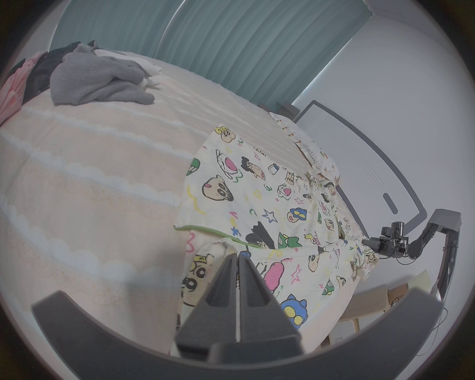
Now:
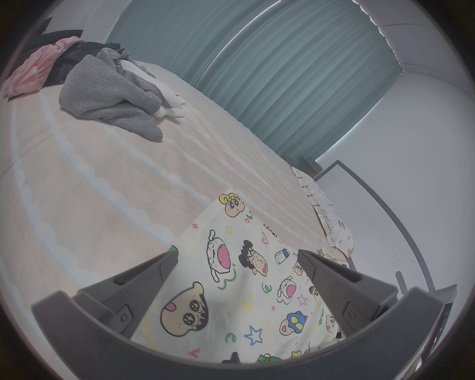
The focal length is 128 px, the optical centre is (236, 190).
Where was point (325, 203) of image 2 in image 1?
[306, 140]
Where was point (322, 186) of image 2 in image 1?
[302, 126]
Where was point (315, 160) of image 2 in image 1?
[292, 103]
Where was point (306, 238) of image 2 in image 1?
[292, 164]
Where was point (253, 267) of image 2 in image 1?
[253, 172]
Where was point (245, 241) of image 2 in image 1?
[242, 157]
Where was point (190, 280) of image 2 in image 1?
[213, 174]
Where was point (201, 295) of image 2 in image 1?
[223, 182]
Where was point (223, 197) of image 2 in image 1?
[217, 129]
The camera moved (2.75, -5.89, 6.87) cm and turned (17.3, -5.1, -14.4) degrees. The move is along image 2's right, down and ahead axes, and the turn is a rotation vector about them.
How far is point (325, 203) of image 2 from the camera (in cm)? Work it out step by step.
In image 1: (306, 140)
Lens distortion: too large to triangulate
Depth ≈ 69.8 cm
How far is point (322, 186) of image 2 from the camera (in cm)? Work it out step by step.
In image 1: (302, 126)
Lens distortion: too large to triangulate
Depth ≈ 117.0 cm
